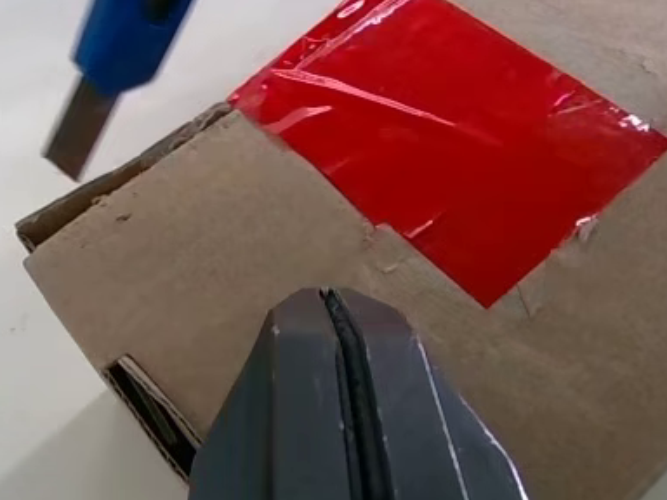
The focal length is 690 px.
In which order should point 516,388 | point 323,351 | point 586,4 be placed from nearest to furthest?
point 323,351, point 516,388, point 586,4

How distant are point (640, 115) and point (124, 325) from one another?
9.4 centimetres

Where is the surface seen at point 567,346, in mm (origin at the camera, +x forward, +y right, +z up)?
(100, 33, -14)

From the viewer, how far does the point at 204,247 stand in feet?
0.37

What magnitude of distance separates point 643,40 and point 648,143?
0.02 meters

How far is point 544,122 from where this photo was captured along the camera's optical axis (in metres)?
0.12

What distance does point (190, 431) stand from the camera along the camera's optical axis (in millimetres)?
96

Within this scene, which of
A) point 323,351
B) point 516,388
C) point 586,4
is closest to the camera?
point 323,351

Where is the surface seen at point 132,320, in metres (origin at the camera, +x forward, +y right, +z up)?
(0.105, -0.031, -0.011)

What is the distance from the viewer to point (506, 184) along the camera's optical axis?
0.12 meters

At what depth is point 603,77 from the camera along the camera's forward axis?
0.13m

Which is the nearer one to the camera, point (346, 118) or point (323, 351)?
point (323, 351)

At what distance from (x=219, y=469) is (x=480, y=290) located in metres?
0.06

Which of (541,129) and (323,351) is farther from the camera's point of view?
(541,129)

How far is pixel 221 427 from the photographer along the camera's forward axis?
0.07 meters

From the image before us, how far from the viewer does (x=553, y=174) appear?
0.12 metres

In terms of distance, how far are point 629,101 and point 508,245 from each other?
0.04 meters

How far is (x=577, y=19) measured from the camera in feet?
0.44

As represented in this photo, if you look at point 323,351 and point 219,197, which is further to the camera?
point 219,197

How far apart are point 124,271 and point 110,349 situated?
0.01 m

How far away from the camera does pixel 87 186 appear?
121 millimetres

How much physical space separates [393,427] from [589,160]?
7.3 centimetres

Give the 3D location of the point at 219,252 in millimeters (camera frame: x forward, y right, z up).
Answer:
(112, -19, 0)
